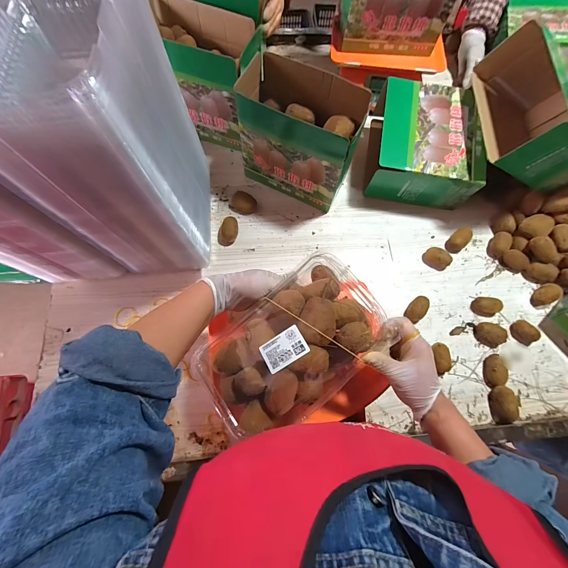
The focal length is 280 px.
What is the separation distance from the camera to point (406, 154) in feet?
2.048

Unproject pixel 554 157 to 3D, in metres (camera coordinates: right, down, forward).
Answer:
(0.557, -0.261, 0.583)

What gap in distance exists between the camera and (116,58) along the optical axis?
0.285 m

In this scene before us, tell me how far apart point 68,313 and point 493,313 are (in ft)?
3.005

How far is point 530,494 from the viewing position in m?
0.302

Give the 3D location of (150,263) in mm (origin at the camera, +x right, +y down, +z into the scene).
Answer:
(-264, -41, 559)

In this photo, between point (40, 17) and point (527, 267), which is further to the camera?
point (527, 267)

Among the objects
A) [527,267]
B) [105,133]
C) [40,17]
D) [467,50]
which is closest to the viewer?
[105,133]

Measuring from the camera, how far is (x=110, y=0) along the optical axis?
282mm

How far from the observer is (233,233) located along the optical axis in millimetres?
659

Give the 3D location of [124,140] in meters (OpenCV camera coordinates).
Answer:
(-0.165, -0.148, 0.292)

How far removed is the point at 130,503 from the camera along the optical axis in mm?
191

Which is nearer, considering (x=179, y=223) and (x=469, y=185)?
(x=179, y=223)

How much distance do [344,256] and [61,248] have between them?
54.9 centimetres

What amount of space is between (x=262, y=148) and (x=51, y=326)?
0.569 m

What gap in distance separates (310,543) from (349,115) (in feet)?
2.170

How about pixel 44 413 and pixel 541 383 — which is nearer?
pixel 44 413

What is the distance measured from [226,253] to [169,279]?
14.0 cm

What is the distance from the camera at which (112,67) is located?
27.4cm

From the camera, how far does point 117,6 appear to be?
0.293m

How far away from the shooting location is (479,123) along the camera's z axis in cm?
62.5

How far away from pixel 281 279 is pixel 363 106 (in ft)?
1.319

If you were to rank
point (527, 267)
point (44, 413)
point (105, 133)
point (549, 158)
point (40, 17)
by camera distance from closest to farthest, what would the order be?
point (44, 413), point (105, 133), point (40, 17), point (549, 158), point (527, 267)
